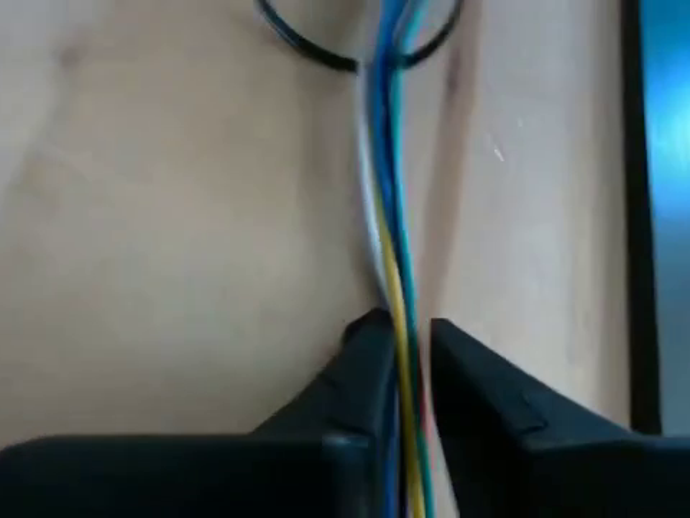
Which of the two, the spot at pixel [522, 392] or the spot at pixel [572, 370], is further from the camera?
Answer:
The spot at pixel [572, 370].
Is it more than 2.2 inches from the camera to the spot at pixel [258, 41]? (Y/N)
Answer:
Y.
what depth is the spot at pixel [309, 269] at
Answer:
3.7 inches.
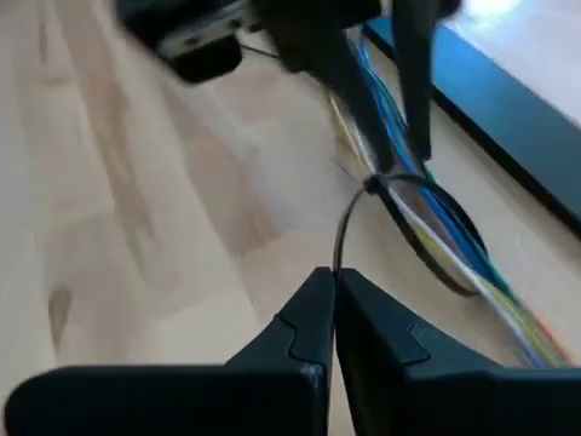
Which of the two, the thin black ziptie located at [341, 231] or the spot at pixel [308, 27], is further from the camera?
Answer:
The thin black ziptie located at [341, 231].
Is it more than 12 inches from the camera to the spot at pixel [340, 401]? (Y/N)
Answer:
N.
what depth is the spot at pixel [205, 262] at
Answer:
7.8 inches.
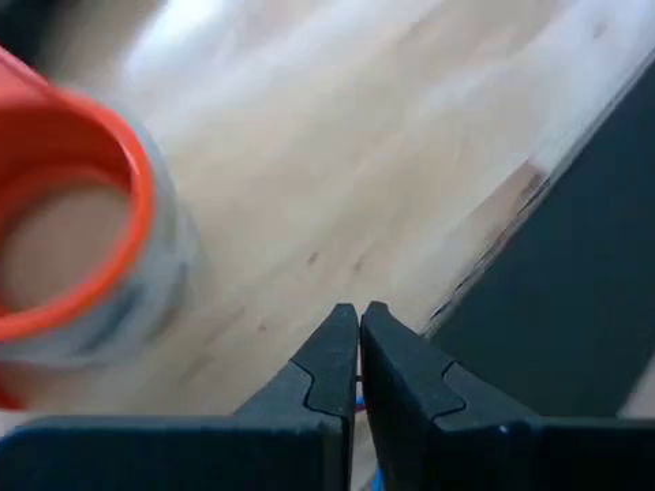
Which of the two, the spot at pixel [11, 334] or the red cup located at [23, 233], is further from the camera?
Answer:
The red cup located at [23, 233].
Is it more than 4 inches from the camera to the spot at pixel [180, 122]? (Y/N)
Answer:
Y.
what depth is the spot at pixel [373, 213] at
Answer:
7.7 inches.
